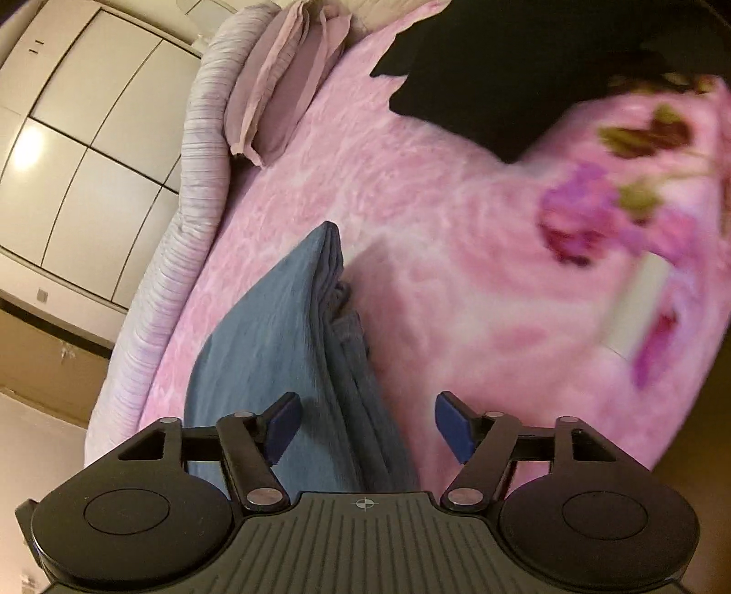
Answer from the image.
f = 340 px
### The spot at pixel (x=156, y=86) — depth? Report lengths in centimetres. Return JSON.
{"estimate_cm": 145.6}

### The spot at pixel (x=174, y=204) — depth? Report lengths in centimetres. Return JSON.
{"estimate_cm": 185.2}

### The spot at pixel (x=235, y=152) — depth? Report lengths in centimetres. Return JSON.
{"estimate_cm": 66.6}

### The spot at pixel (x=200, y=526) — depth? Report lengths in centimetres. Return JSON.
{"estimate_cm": 4.6}

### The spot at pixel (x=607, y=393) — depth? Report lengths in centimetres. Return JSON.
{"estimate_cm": 11.7}

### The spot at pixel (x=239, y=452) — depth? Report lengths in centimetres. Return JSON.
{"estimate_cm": 7.4}

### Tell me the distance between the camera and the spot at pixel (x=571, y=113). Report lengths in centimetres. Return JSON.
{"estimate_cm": 15.5}

